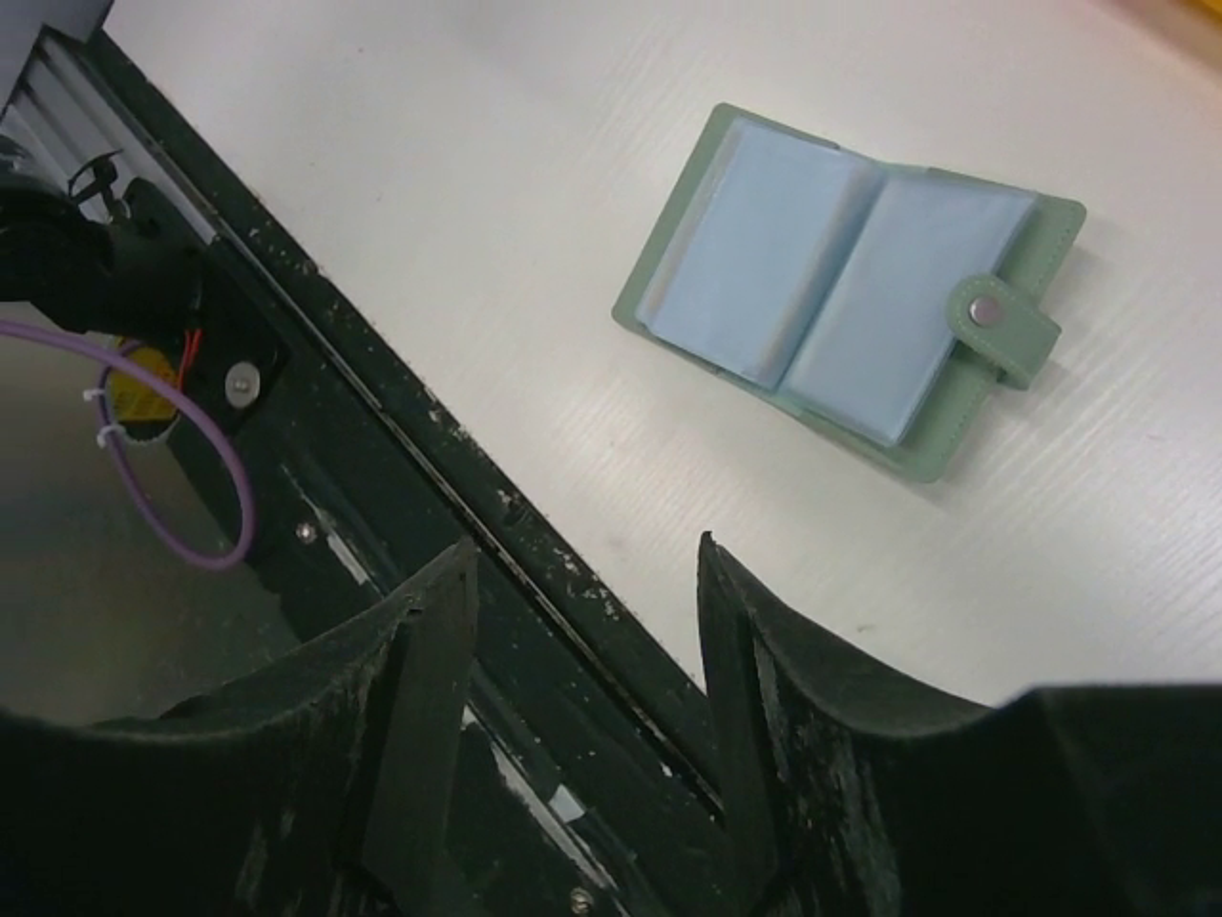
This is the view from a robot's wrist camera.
- the card holder at pixel (863, 291) real width: 10.1cm
- lens-to-card holder at pixel (863, 291) distance: 27.9cm
